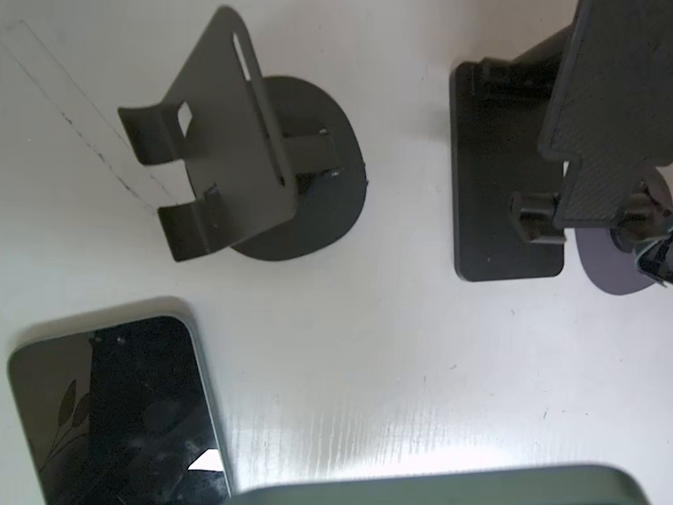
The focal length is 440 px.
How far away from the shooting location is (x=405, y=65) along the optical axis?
0.791 ft

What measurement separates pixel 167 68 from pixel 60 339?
12.2 centimetres

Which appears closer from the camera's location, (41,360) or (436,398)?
(41,360)

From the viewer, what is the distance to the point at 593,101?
0.466ft

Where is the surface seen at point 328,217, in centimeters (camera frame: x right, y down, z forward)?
(-0.1, -1.6, 23.4)

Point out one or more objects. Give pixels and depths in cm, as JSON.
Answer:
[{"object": "empty stands", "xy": [233, 129], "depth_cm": 15.1}]

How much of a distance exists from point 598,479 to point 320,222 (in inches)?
7.44

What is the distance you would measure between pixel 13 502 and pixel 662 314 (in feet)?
1.21

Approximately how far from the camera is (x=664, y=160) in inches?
6.17

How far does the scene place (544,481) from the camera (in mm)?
57

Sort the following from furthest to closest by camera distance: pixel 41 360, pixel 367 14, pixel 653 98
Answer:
pixel 367 14
pixel 41 360
pixel 653 98

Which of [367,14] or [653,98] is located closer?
[653,98]

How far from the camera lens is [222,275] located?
0.23 meters

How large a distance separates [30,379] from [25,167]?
84 mm

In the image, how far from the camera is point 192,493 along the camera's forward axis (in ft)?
0.73

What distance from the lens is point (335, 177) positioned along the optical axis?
0.23 metres

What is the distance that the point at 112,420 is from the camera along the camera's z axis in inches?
8.64

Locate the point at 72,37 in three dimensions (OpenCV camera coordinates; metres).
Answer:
(-0.109, -0.086, 0.227)
